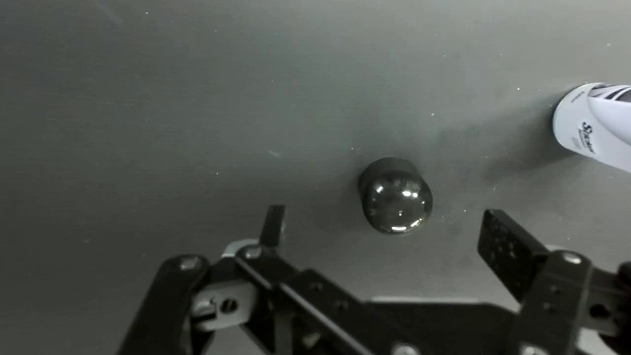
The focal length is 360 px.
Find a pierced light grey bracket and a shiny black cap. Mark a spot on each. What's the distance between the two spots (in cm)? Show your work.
Pierced light grey bracket: pixel (224, 302), depth ≈ 11.2 cm
Shiny black cap: pixel (395, 193), depth ≈ 25.6 cm
Difference across the image ≈ 8.9 cm
Depth difference = 25.6 - 11.2 = 14.4 cm
Distance = √(difference across the image² + depth difference²) = √(8.9² + 14.4²) = 16.9 cm
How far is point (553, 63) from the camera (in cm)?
26.9
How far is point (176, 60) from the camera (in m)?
0.28
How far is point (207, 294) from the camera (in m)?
0.11
